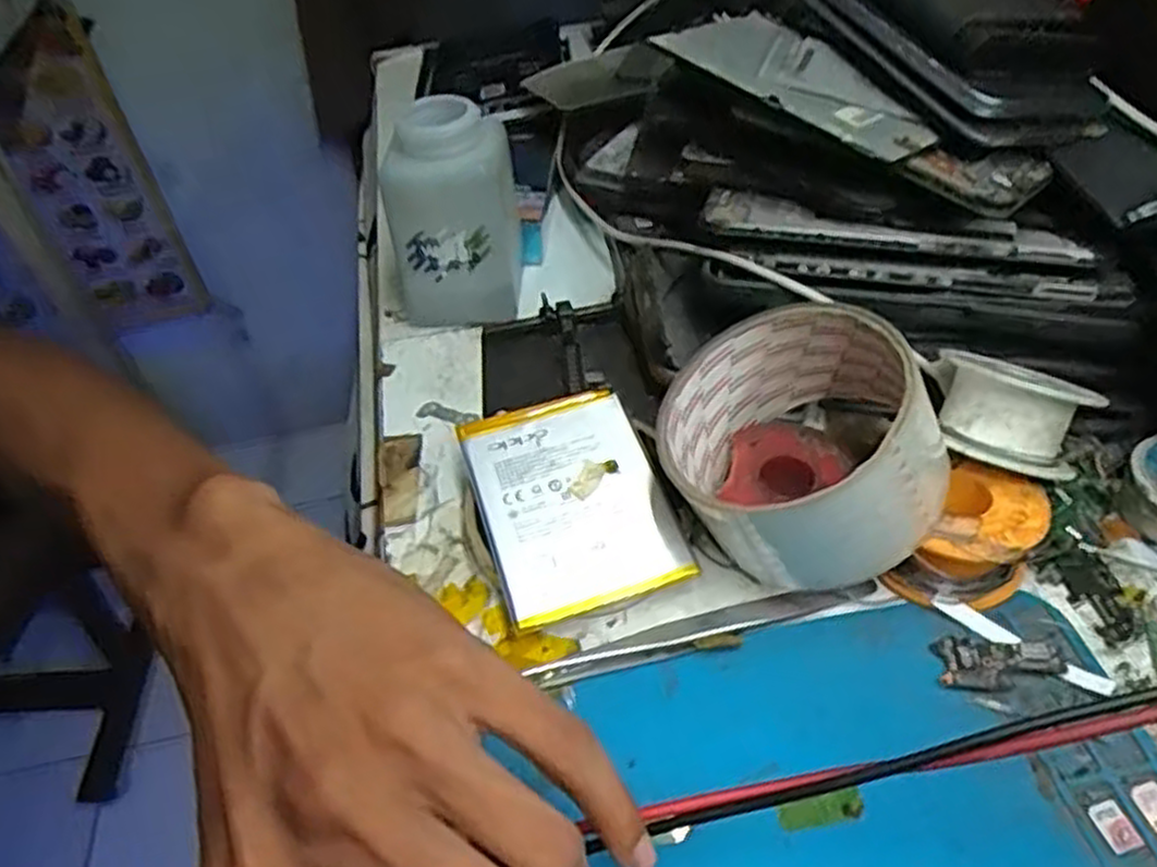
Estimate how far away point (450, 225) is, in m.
0.355
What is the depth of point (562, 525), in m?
0.291
